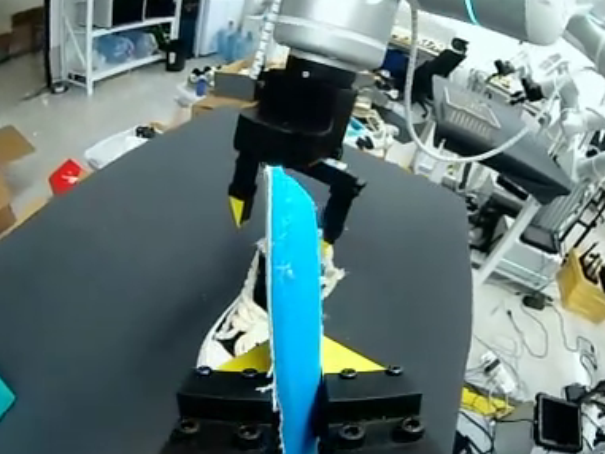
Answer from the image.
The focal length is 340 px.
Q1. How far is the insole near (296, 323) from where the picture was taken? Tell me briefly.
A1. 8.5 centimetres, roughly.

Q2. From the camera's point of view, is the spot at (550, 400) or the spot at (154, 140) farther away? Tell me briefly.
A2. The more distant is the spot at (550, 400).

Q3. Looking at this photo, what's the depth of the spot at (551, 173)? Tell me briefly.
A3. The depth is 118.7 centimetres.

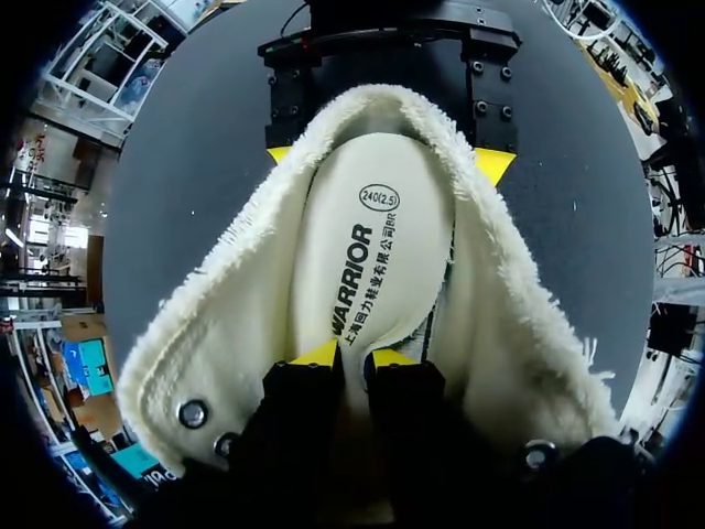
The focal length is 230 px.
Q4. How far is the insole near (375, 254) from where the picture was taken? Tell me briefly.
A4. 9.5 centimetres, roughly.

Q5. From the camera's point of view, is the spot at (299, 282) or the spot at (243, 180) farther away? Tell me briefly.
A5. The more distant is the spot at (243, 180).

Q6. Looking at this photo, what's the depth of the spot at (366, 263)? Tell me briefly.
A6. The depth is 9.5 centimetres.

